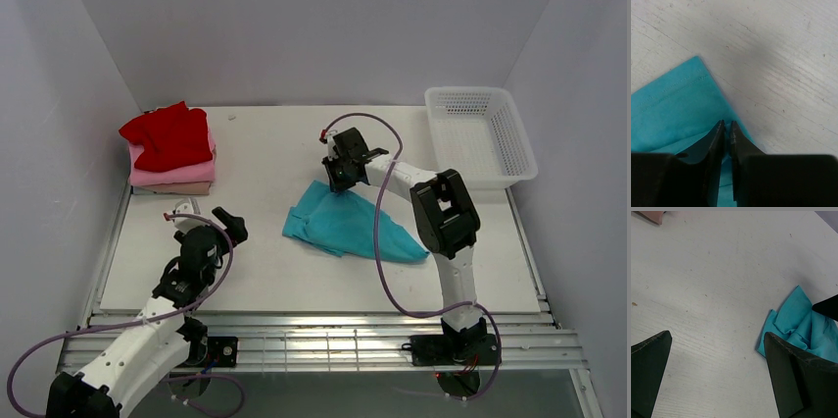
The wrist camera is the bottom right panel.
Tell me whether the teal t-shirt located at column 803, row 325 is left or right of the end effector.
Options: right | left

right

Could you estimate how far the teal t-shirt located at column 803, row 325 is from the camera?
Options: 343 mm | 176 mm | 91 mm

343 mm

